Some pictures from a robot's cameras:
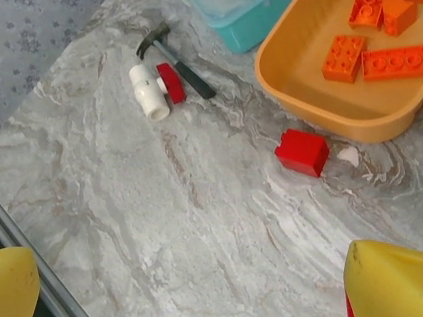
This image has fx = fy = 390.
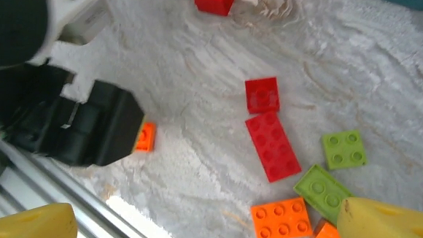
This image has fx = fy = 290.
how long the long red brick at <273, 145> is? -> ~6.2 centimeters
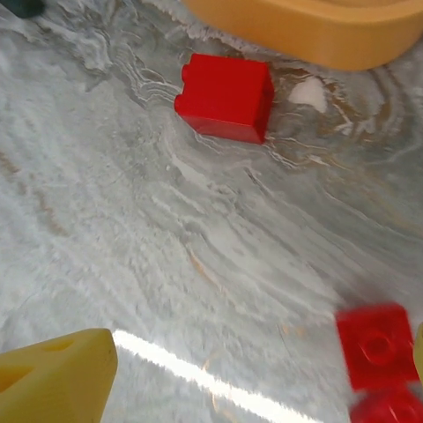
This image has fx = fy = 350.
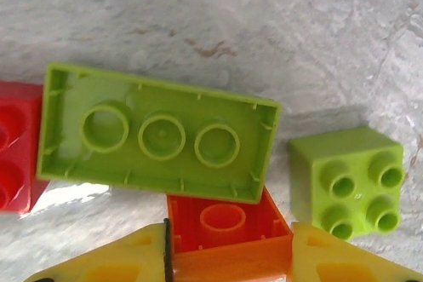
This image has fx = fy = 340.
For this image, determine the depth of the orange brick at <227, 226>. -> ~9.0 centimeters
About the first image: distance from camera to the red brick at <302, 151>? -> ~37.5 centimeters
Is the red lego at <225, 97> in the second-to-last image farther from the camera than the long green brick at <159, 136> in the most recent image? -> Yes
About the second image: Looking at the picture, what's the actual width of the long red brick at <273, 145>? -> ~3.1 centimeters
